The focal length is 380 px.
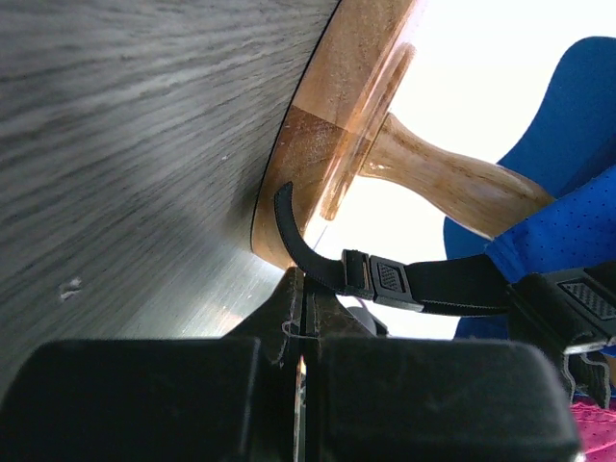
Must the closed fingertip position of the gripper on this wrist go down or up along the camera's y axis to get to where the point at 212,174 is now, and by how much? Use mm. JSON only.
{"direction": "up", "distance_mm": 30}

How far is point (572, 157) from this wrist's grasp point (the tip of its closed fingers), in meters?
0.139

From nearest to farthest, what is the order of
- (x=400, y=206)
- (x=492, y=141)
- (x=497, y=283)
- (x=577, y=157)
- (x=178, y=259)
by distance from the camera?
1. (x=178, y=259)
2. (x=497, y=283)
3. (x=577, y=157)
4. (x=492, y=141)
5. (x=400, y=206)

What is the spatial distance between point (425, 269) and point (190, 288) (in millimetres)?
88

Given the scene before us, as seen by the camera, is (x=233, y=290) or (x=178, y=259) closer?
(x=178, y=259)

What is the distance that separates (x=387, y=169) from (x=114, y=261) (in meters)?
0.138

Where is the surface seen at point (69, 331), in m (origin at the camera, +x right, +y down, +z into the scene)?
(-0.039, 0.016, 0.061)

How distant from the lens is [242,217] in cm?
12.9

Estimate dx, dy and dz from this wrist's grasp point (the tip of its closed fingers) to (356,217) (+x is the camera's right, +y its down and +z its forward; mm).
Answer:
(100, -48, 612)

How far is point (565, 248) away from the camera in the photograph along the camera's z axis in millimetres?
150

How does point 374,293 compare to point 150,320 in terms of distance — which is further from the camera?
point 374,293

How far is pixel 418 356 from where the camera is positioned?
0.109ft

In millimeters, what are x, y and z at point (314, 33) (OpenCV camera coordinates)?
(2, -57, 107)

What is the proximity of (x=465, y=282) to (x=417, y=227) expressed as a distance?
0.613m

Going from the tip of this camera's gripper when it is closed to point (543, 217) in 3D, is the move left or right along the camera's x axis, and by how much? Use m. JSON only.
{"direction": "right", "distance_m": 0.100}

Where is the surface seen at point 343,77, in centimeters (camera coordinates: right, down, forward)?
(1.1, -4.8, 11.7)

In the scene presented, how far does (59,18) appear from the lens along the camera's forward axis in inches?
1.33

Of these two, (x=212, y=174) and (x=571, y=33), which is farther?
(x=571, y=33)

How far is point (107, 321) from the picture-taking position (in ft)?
0.233

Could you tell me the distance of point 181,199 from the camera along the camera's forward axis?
3.03 inches

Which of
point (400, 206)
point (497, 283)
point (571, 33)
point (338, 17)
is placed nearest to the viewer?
point (338, 17)

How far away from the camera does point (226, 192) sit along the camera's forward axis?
0.334 feet

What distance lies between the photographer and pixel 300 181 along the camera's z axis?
13.1 cm

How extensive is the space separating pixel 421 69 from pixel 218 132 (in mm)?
590

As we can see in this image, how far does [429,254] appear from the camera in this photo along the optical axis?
0.761m
